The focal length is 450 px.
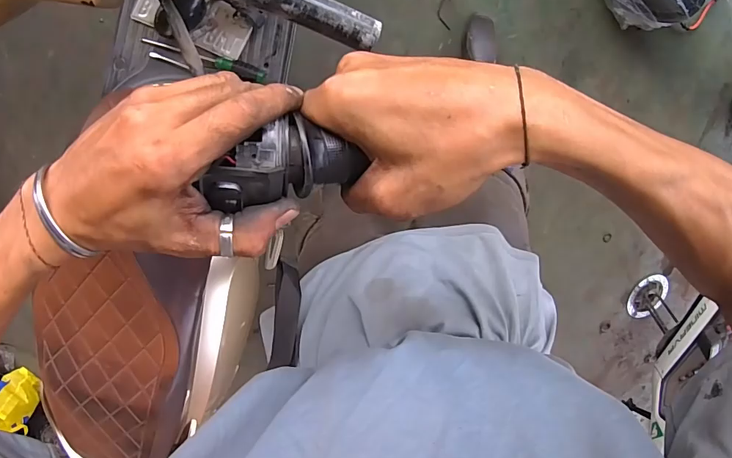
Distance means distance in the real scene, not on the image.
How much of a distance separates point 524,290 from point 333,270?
22.2 cm

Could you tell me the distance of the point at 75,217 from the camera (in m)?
0.181

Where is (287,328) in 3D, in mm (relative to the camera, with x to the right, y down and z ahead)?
(-84, 108, 476)

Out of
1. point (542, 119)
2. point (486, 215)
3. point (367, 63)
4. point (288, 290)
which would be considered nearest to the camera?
point (542, 119)

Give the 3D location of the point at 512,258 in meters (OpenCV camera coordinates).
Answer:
(0.172, 0.033, 0.508)

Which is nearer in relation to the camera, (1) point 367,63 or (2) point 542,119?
(2) point 542,119

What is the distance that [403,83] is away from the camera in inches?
7.49

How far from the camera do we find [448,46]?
3.816ft

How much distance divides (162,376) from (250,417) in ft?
1.505

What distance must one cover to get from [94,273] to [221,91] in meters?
0.549

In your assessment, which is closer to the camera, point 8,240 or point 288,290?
point 8,240

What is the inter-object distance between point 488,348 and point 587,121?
0.190m

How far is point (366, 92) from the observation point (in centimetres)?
19.2

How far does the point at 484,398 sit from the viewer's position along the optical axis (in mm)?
260

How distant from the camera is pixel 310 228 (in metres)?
0.682

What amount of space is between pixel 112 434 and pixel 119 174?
2.478ft

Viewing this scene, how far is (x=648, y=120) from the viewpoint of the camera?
4.027ft

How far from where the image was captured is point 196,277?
2.184 ft

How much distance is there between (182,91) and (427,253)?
1.175 feet

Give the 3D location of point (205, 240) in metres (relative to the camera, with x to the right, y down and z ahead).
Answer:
(-0.074, 0.005, 0.198)

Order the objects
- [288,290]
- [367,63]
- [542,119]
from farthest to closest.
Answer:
[288,290], [367,63], [542,119]

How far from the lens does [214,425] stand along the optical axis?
0.268 meters
